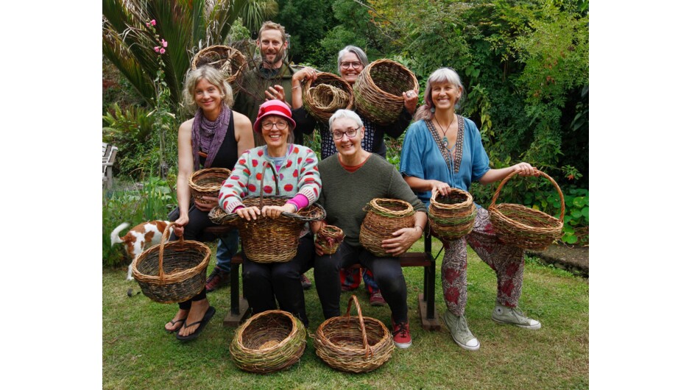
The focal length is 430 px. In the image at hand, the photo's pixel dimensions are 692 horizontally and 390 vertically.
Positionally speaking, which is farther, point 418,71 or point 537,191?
point 418,71

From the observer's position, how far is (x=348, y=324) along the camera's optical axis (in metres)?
3.06

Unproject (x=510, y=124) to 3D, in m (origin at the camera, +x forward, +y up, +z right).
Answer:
(5.60, 0.91, 2.13)

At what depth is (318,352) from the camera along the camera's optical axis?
280 cm

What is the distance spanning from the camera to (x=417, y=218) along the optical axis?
9.93 ft

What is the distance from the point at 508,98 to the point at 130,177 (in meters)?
6.75

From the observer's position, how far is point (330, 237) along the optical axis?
9.34ft

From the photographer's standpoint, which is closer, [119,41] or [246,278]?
[246,278]

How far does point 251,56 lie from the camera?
4145 millimetres

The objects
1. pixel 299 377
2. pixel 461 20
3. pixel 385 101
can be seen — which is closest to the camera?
pixel 299 377

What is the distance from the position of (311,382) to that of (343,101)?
6.79ft

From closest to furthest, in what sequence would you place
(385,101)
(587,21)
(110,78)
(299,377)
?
1. (299,377)
2. (385,101)
3. (587,21)
4. (110,78)

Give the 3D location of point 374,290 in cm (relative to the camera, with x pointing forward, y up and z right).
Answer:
(383, -84, 25)

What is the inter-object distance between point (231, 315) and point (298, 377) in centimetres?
97

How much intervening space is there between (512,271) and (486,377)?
35.1 inches

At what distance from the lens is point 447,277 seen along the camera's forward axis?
3168mm

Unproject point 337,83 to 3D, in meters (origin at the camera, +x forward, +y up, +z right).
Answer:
(3.64, 0.94, -0.07)

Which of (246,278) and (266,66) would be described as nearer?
(246,278)

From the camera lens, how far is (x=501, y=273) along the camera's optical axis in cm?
338

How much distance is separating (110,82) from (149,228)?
9480 mm

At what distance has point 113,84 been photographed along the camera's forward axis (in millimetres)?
12062

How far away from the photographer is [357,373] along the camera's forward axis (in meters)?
2.72

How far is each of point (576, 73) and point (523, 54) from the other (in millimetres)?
670
